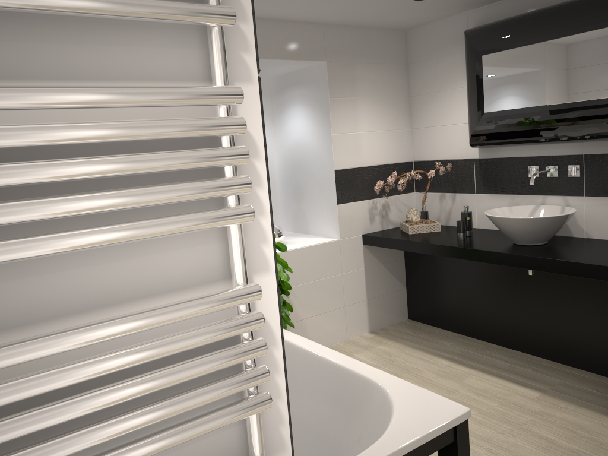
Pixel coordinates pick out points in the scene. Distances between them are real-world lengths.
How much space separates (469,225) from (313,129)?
145 centimetres

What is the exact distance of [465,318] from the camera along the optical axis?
420cm

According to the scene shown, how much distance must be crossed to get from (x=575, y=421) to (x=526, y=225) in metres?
1.14

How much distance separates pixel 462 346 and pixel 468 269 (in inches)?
23.3

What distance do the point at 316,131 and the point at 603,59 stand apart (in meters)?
2.07

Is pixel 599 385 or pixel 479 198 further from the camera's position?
pixel 479 198

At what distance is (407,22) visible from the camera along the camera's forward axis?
13.9ft

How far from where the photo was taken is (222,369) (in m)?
0.61

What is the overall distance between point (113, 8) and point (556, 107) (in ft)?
10.9

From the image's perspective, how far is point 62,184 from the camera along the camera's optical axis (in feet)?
1.80

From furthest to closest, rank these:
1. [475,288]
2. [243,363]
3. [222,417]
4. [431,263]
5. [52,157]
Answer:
[431,263] > [475,288] > [243,363] > [222,417] > [52,157]

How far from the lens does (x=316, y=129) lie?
14.1 ft

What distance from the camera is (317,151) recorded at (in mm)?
4319

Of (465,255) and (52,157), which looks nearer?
(52,157)

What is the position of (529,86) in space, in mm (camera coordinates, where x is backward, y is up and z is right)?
(-3415, 807, 1466)

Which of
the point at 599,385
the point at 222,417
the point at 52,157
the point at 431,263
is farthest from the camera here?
the point at 431,263

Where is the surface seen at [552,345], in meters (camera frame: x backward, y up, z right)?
(-3.61, -0.93, 1.71)

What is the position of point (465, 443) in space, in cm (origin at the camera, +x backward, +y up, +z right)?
(-177, -78, 55)

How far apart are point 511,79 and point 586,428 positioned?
2156mm

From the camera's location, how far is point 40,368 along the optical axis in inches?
21.4

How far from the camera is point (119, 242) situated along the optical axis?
54 cm

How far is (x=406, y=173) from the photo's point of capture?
430 centimetres
